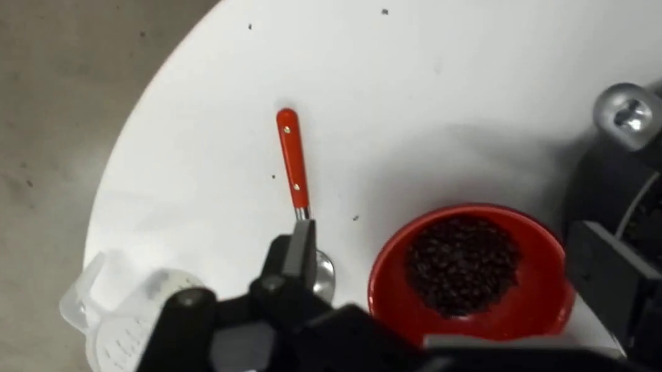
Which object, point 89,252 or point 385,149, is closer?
point 385,149

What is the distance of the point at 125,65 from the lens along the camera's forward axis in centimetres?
114.0

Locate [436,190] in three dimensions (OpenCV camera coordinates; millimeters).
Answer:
(91, 4, 390)

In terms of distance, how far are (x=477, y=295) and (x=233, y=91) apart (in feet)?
0.897

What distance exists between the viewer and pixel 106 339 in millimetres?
381

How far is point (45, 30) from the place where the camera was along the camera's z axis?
1.129 metres

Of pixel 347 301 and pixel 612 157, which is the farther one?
pixel 347 301

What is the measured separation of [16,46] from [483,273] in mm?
1247

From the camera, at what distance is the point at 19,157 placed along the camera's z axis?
4.155 ft

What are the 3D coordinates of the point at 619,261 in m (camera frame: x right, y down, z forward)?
(0.080, 0.021, 0.124)

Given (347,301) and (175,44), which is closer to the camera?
(347,301)

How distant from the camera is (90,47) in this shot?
1134 mm

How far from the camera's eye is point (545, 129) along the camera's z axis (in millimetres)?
361

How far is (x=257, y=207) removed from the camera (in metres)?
0.414

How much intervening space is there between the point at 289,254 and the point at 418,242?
0.276 metres

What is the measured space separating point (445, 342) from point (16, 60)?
54.42 inches

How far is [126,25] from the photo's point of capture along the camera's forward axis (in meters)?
1.104

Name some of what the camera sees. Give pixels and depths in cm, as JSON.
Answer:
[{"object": "bowl", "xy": [543, 271], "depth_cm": 35.9}, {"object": "spoon", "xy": [292, 160], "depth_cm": 38.5}]
